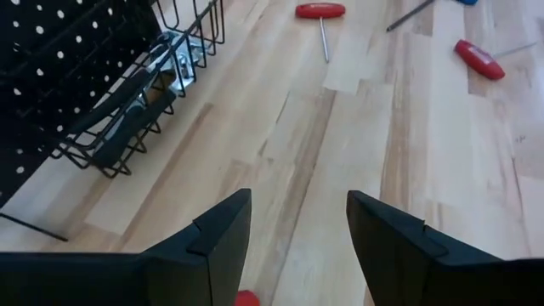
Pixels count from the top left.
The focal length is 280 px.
(1) Based on the image, should the gripper go right or left to steer clear of the screwdriver at x=312, y=14?
Solution: Left.
(2) Hey, is the metal shaft at x=324, y=35 at most 20cm away from the gripper's fingertips if you measure in a straight line? (yes/no)
Solution: No.
(3) Should the gripper go up or down in the frame to retreat from the screwdriver at x=312, y=14?
Solution: Down.
